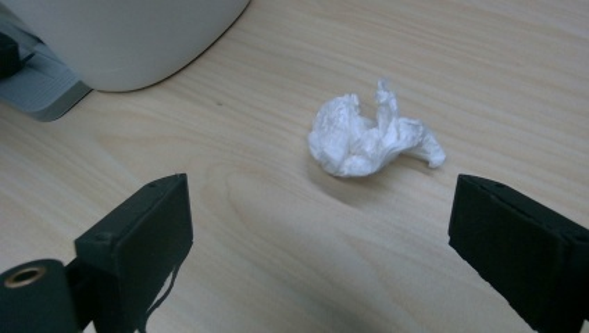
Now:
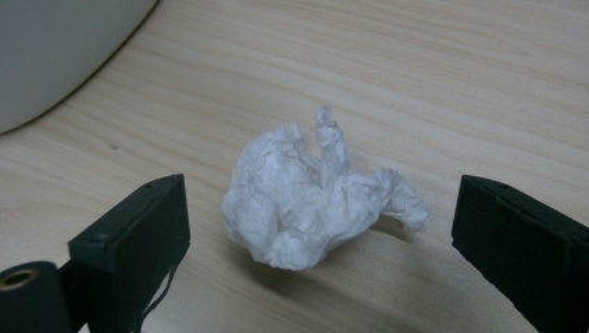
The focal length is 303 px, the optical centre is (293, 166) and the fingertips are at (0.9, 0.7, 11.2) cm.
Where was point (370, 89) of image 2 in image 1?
[404, 79]
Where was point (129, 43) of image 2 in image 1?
[225, 35]
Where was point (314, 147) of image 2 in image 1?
[366, 112]
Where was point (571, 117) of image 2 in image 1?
[548, 108]
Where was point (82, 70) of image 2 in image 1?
[196, 50]
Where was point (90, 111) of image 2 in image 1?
[200, 79]
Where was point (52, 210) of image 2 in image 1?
[177, 141]
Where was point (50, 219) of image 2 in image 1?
[177, 148]
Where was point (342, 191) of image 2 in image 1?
[395, 126]
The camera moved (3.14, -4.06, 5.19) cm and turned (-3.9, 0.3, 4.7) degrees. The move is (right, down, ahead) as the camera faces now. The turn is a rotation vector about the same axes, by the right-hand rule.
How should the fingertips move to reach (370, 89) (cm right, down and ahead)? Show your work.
Same point in image 1: (404, 79)
Lens distortion: small
Corrected for the turn = (404, 79) rotated by (3.9, -0.3, -4.7) degrees = (396, 47)
Disparity in y = 47 - 89 = -42 px
Pixels from centre = 47 - 166 = -119 px
Depth = (focal length × move down - pixels from centre × move ahead) / disparity = (303 × (-4.06) - (-119) × 5.19) / (-42) = (-1230.18 - (-617.61)) / (-42) = -612.57 / (-42) = 14.6 cm
Right of the camera = (x - centre x) × depth / focal length = (370 - 293) × 14.6 / 303 = 3.7 cm
Down from the camera = (y - centre y) × depth / focal length = (89 - 166) × 14.6 / 303 = -3.7 cm
From the fingertips = (right, down, depth) - fingertips = (3.7, -3.7, 14.6) - (0.9, 0.7, 11.2) = (2.8, -4.4, 3.4) cm
If I closed now, would that point be between the fingertips? no
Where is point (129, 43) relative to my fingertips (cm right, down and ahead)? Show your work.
Same point in image 1: (225, 35)
Lens distortion: small
Corrected for the turn = (225, 35) rotated by (3.9, -0.3, -4.7) degrees = (209, 16)
Disparity in x = 209 - 129 = 80 px
Pixels from centre = 209 - 293 = -84 px
Depth = (focal length × move right - pixels from centre × move ahead) / disparity = (303 × 3.14 - (-84) × 5.19) / 80 = (951.42 - (-435.96)) / 80 = 1387.38 / 80 = 17.3 cm
Right of the camera = (x - centre x) × depth / focal length = (129 - 293) × 17.3 / 303 = -9.4 cm
Down from the camera = (y - centre y) × depth / focal length = (43 - 166) × 17.3 / 303 = -7.0 cm
From the fingertips = (right, down, depth) - fingertips = (-9.4, -7.0, 17.3) - (0.9, 0.7, 11.2) = (-10.3, -7.7, 6.1) cm
If I closed now, would that point be between the fingertips? no
